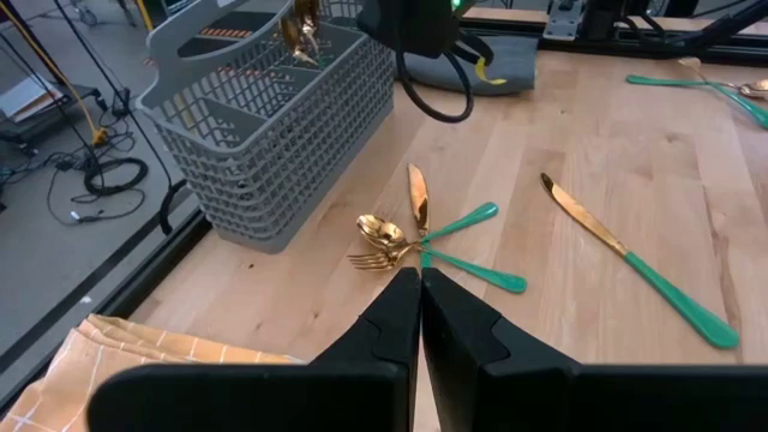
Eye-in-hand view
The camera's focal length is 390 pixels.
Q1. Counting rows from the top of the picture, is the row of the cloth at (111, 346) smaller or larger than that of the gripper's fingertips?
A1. The row number is larger for the cloth at (111, 346).

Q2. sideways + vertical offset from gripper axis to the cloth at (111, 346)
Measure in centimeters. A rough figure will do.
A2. Go 22 centimeters left and 13 centimeters down.

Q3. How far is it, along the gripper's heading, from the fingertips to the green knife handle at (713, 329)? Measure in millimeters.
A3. It's 160 millimeters.

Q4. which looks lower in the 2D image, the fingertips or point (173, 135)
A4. In the 2D image, the fingertips appear lower than point (173, 135).

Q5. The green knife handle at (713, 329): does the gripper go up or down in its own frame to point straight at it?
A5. Move the gripper down.

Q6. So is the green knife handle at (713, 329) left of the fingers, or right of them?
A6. Confirmed: right.

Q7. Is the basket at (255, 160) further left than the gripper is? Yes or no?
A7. yes

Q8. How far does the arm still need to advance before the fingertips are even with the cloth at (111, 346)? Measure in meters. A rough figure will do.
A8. 0.14 meters more.

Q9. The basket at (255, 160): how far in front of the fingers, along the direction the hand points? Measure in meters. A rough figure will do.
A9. Around 0.24 meters to go.

